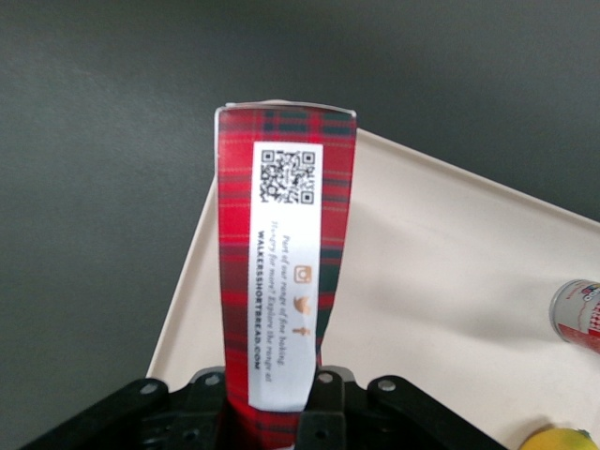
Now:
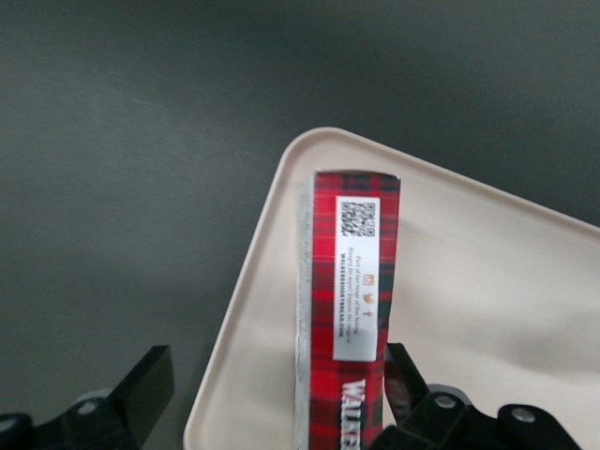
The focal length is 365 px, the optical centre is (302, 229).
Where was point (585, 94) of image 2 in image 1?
[526, 72]
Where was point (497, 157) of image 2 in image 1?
[445, 132]
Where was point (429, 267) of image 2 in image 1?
[381, 240]
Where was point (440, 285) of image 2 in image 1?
[391, 258]
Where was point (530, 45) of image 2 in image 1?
[474, 23]
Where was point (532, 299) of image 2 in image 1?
[479, 270]
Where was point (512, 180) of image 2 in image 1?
[459, 155]
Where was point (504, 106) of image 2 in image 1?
[451, 82]
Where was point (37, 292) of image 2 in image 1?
out of view
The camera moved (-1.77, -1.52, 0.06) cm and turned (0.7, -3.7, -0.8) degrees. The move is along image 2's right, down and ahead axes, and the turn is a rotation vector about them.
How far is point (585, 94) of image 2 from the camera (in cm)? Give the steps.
In image 1: (526, 72)
Lens distortion: small
With the camera's turn undone = (526, 72) rotated by (-0.7, 3.7, 0.8) degrees = (561, 74)
Shift in x = 561 - 585 = -24 px
Pixels from centre = 561 - 302 = 259 px
Depth = (focal length · move right - pixels from centre · move ahead) / shift = (365 · (-1.77) - 259 · 0.06) / (-24) = (-646.05 - 15.54) / (-24) = -661.59 / (-24) = 27.6 cm
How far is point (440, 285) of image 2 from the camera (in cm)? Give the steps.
In image 1: (391, 258)
Lens distortion: small
With the camera's turn undone = (391, 258) rotated by (-0.7, 3.7, 0.8) degrees = (416, 264)
Shift in x = 416 - 440 = -24 px
Pixels from centre = 416 - 302 = 114 px
Depth = (focal length · move right - pixels from centre · move ahead) / shift = (365 · (-1.77) - 114 · 0.06) / (-24) = (-646.05 - 6.84) / (-24) = -652.89 / (-24) = 27.2 cm
